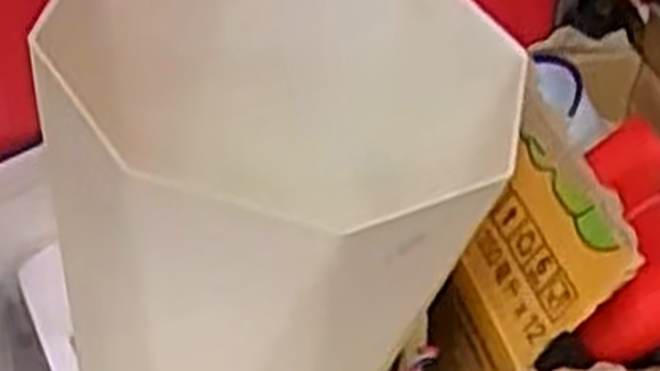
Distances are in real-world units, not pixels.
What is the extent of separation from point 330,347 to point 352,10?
168 millimetres

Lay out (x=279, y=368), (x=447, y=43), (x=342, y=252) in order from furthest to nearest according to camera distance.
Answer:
1. (x=447, y=43)
2. (x=279, y=368)
3. (x=342, y=252)

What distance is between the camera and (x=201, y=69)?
0.610 meters

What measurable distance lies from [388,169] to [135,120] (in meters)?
0.128

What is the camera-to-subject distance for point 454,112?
1.914ft

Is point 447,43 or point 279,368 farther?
point 447,43

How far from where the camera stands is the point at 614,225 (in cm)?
54.7

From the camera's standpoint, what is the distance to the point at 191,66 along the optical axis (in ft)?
1.996

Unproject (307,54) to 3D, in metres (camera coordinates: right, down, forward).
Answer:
(-0.011, -0.063, 0.611)

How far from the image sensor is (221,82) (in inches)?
24.25

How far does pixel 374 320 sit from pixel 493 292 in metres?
0.097

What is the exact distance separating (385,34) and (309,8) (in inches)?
1.52

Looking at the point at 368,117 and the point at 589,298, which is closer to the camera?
the point at 589,298

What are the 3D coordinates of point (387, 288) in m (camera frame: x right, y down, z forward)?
(0.023, 0.041, 0.502)

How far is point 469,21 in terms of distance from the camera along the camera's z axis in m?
0.573

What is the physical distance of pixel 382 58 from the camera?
0.599 m

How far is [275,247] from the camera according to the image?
1.551 ft

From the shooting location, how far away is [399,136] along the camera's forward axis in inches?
23.65

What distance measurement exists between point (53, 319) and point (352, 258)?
0.354 m

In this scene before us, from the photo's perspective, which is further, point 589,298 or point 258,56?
point 258,56

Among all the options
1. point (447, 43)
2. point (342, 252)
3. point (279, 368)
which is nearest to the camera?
point (342, 252)

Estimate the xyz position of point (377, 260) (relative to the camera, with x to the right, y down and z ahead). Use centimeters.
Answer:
(1.8, 2.9, 48.0)

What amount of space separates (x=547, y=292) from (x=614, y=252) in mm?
43
